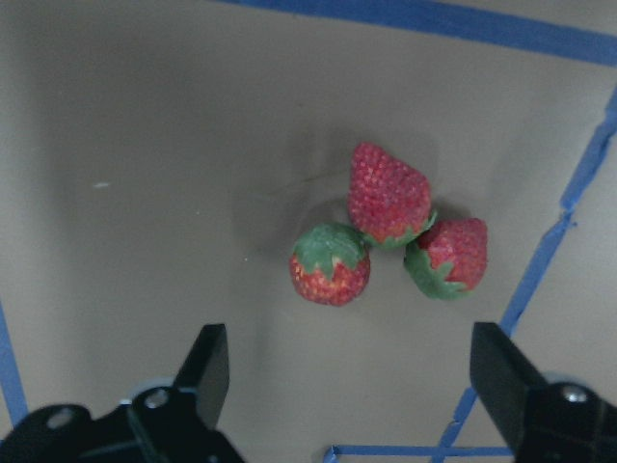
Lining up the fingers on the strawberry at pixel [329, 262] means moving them 0 inches left and 1 inch up.
